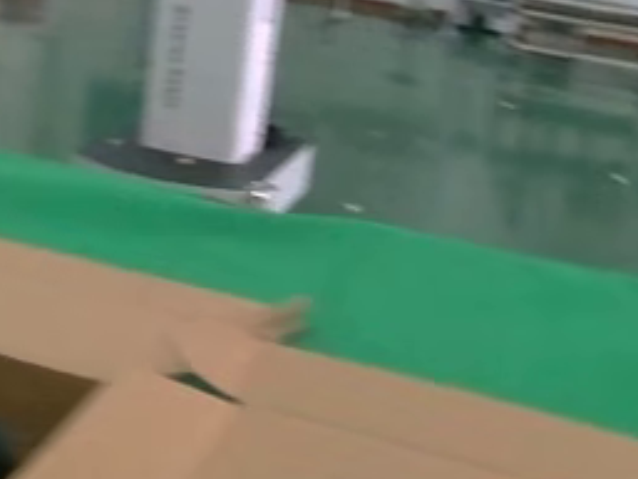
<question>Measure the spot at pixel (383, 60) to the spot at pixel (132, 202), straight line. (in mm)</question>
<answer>About 4875 mm apart.</answer>
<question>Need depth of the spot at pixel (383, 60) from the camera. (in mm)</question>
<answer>The camera is 5530 mm from the spot at pixel (383, 60).</answer>
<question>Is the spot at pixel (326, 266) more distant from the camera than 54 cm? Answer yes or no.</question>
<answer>yes</answer>
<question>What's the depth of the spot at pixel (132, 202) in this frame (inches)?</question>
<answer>That's 30.9 in.</answer>
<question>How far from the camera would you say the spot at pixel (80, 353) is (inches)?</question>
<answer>I'd estimate 18.2 in.</answer>
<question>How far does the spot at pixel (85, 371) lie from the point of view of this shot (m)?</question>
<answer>I'd say 0.440 m.</answer>
